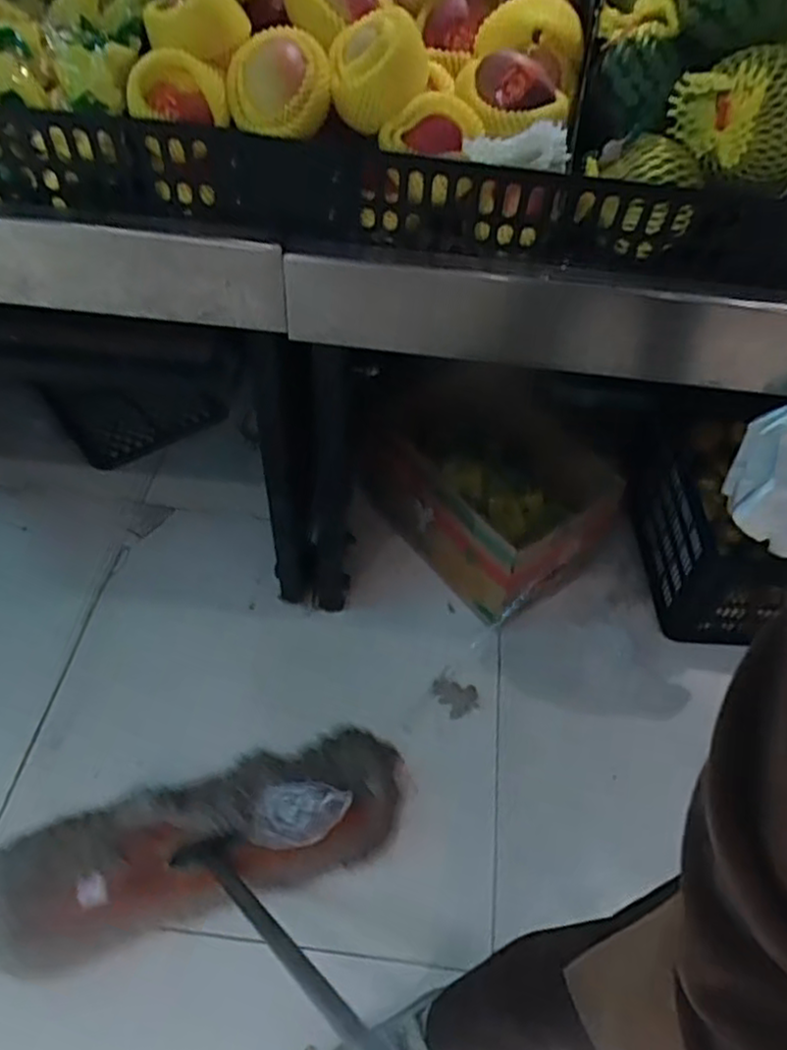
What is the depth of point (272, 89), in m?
0.70
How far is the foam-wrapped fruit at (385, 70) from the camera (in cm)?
76.9
